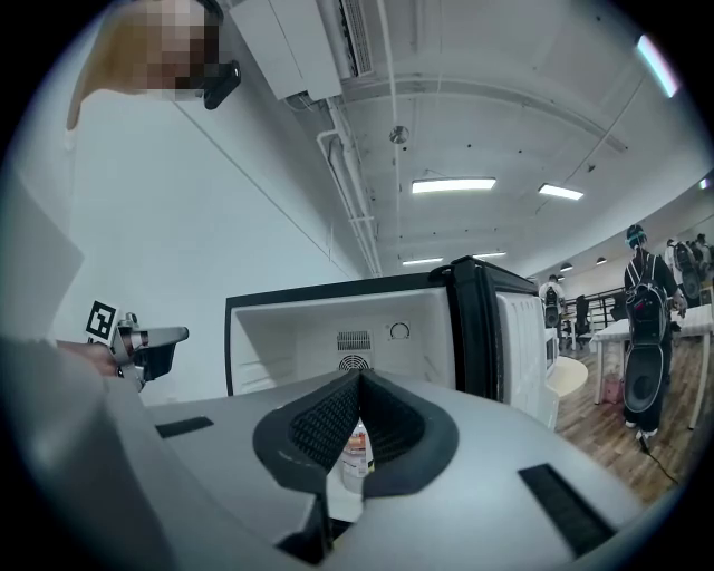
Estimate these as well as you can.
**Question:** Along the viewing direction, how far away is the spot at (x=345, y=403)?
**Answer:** I'd say 0.09 metres.

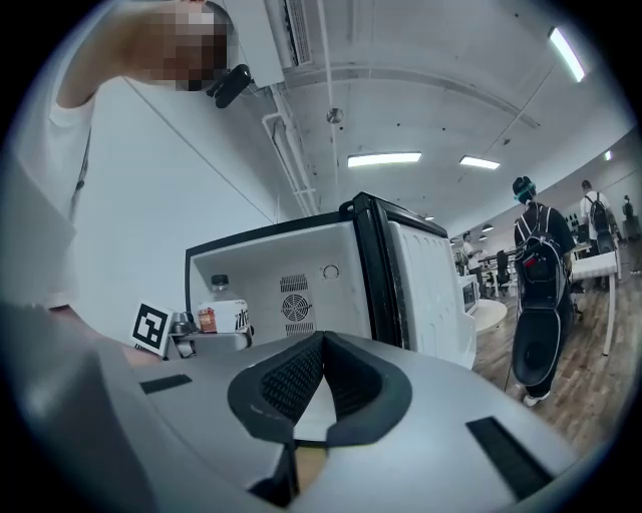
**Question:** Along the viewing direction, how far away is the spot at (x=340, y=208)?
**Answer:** I'd say 0.24 metres.

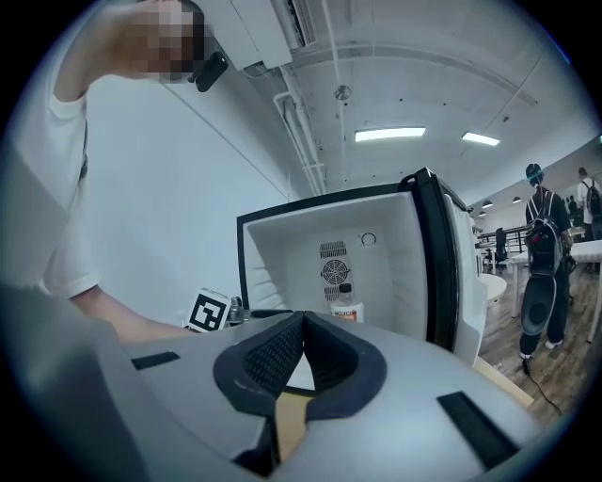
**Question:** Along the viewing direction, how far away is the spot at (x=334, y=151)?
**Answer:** I'd say 3.14 metres.

